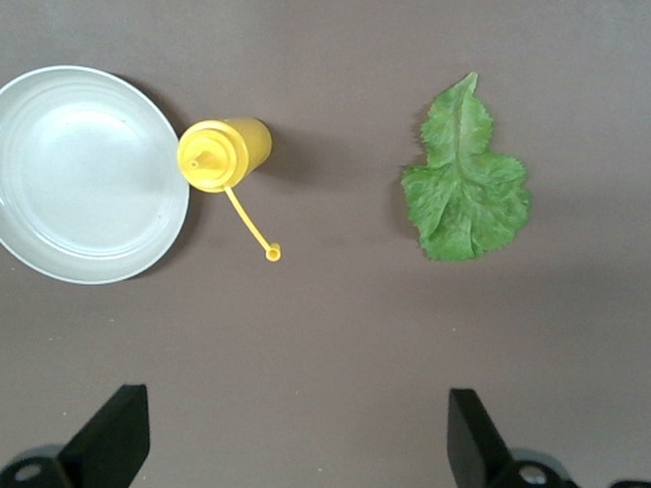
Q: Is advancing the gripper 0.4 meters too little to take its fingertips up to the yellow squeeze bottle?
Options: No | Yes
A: No
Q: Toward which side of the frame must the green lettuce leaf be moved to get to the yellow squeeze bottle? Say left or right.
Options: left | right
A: left
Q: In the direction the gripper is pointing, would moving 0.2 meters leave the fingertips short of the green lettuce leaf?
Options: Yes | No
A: Yes
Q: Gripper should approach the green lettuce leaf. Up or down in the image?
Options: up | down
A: up
